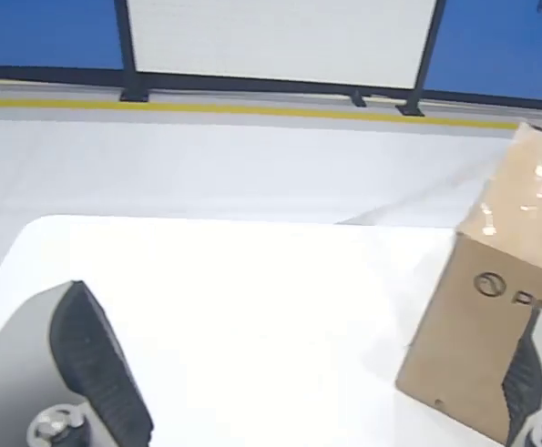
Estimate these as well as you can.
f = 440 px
[request] Check whether the spot at (116, 55) lies at a greater depth than the spot at (39, 373).
1) Yes 2) No
[reply] 1) Yes
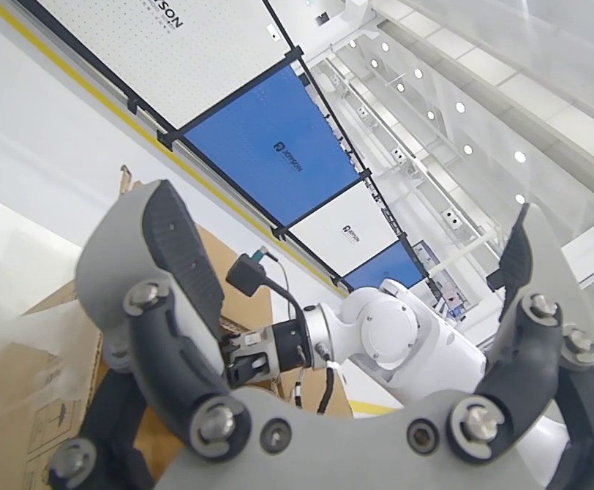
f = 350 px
[request] Check whether the spot at (560, 83) lies at a greater depth than the spot at (64, 151).
1) Yes 2) No
[reply] 1) Yes
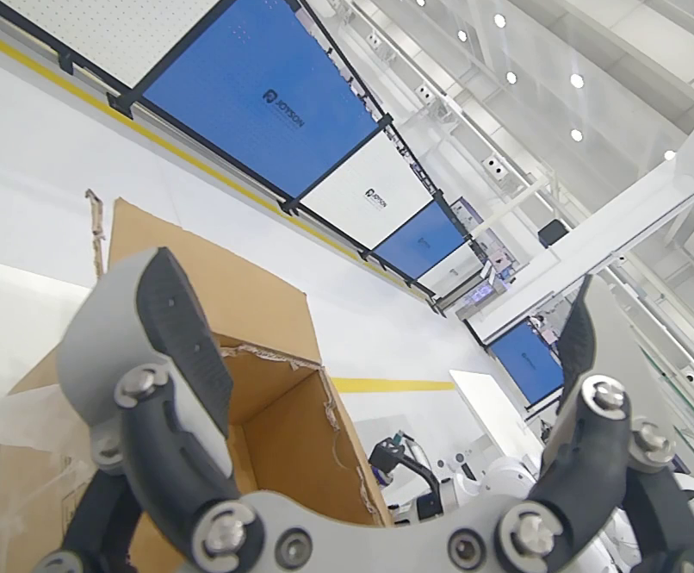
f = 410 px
[request] Check whether the spot at (679, 256) lies at a greater depth than the spot at (70, 90).
1) No 2) Yes
[reply] 2) Yes
